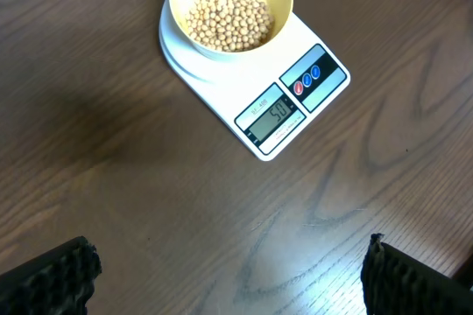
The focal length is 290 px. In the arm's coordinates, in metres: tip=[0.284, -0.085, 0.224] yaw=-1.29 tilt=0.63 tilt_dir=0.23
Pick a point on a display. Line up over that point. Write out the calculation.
Display: at (278, 113)
Where the gripper would land: (223, 222)
Error right in the image ≈ 0.061 m
Error up in the image ≈ 0.124 m
Image right, in the arm's axes = (cos(yaw), sin(yaw)) = (cos(-1.29), sin(-1.29)) = (0.277, -0.961)
Image up, in the arm's axes = (-sin(yaw), cos(yaw)) = (0.961, 0.277)
Move = error right · image right + error up · image up = 0.061 · (0.277, -0.961) + 0.124 · (0.961, 0.277) = (0.136, -0.024) m
New position = tip + move = (0.284, -0.085) + (0.136, -0.024) = (0.420, -0.109) m
Length of the move = √(0.136² + (-0.024)²) = 0.138 m
Already lined up (within 0.02 m)? 0.138 ≥ 0.02, so no
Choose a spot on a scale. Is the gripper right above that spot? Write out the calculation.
Scale: at (268, 93)
Where the gripper would land: (223, 222)
Error right in the image ≈ 0.049 m
Error up in the image ≈ 0.146 m
Image right, in the arm's axes = (cos(yaw), sin(yaw)) = (cos(-1.29), sin(-1.29)) = (0.277, -0.961)
Image up, in the arm's axes = (-sin(yaw), cos(yaw)) = (0.961, 0.277)
Move = error right · image right + error up · image up = 0.049 · (0.277, -0.961) + 0.146 · (0.961, 0.277) = (0.154, -0.007) m
New position = tip + move = (0.284, -0.085) + (0.154, -0.007) = (0.438, -0.092) m
Length of the move = √(0.154² + (-0.007)²) = 0.154 m
Lined up (within 0.02 m)? 0.154 ≥ 0.02, so no
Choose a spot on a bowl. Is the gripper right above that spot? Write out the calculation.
Bowl: at (229, 56)
Where the gripper would land: (223, 222)
Error right in the image ≈ 0.002 m
Error up in the image ≈ 0.162 m
Image right, in the arm's axes = (cos(yaw), sin(yaw)) = (cos(-1.29), sin(-1.29)) = (0.277, -0.961)
Image up, in the arm's axes = (-sin(yaw), cos(yaw)) = (0.961, 0.277)
Move = error right · image right + error up · image up = 0.002 · (0.277, -0.961) + 0.162 · (0.961, 0.277) = (0.156, 0.043) m
New position = tip + move = (0.284, -0.085) + (0.156, 0.043) = (0.440, -0.042) m
Length of the move = √(0.156² + 0.043²) = 0.162 m
Lined up (within 0.02 m)? 0.162 ≥ 0.02, so no
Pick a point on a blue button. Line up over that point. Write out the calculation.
Blue button: at (314, 71)
Where the gripper would land: (223, 222)
Error right in the image ≈ 0.105 m
Error up in the image ≈ 0.177 m
Image right, in the arm's axes = (cos(yaw), sin(yaw)) = (cos(-1.29), sin(-1.29)) = (0.277, -0.961)
Image up, in the arm's axes = (-sin(yaw), cos(yaw)) = (0.961, 0.277)
Move = error right · image right + error up · image up = 0.105 · (0.277, -0.961) + 0.177 · (0.961, 0.277) = (0.199, -0.052) m
New position = tip + move = (0.284, -0.085) + (0.199, -0.052) = (0.483, -0.137) m
Length of the move = √(0.199² + (-0.052)²) = 0.206 m
Already lined up (within 0.02 m)? 0.206 ≥ 0.02, so no
